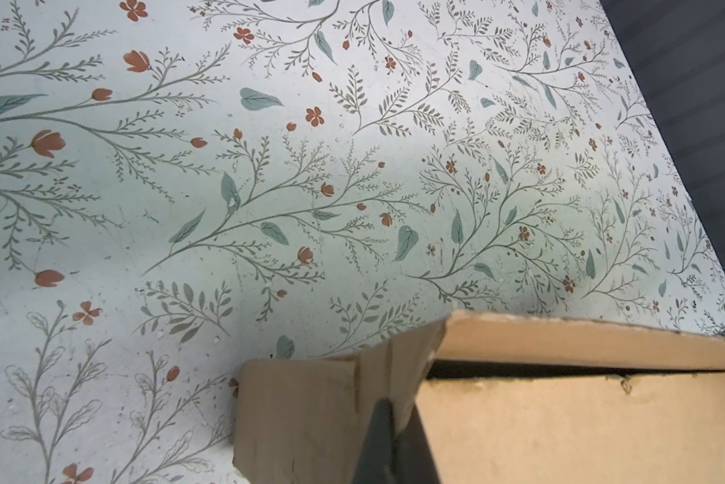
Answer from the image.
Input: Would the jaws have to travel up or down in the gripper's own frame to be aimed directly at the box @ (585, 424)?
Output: down
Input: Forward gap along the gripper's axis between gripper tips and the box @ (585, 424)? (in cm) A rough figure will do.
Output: 3 centimetres
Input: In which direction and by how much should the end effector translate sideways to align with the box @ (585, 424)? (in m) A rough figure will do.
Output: 0.07 metres to the right
